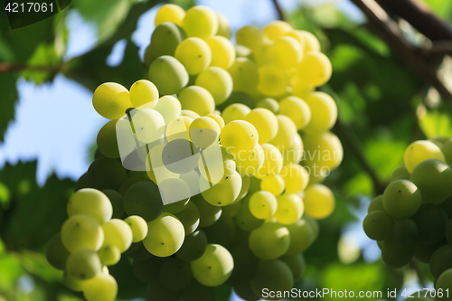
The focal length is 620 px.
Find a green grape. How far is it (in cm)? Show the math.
Pixel: (90, 204)
Opposite edges: (69, 199), (112, 211)
Size in the image = sqrt((112 - 69)^2 + (211 - 199)^2) = 45 px
Actual size: about 1.5 cm
Depth = focal length * actual size / size in the image = 620 * 1.5 / 45 = 20.7 cm
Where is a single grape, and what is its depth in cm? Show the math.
Pixel: (81, 233)
Opposite edges: (61, 230), (103, 236)
Size in the image = sqrt((103 - 61)^2 + (236 - 230)^2) = 42 px
Actual size: about 1.4 cm
Depth = focal length * actual size / size in the image = 620 * 1.4 / 42 = 20.7 cm
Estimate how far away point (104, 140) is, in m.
0.245
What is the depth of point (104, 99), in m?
0.247
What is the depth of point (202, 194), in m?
0.251
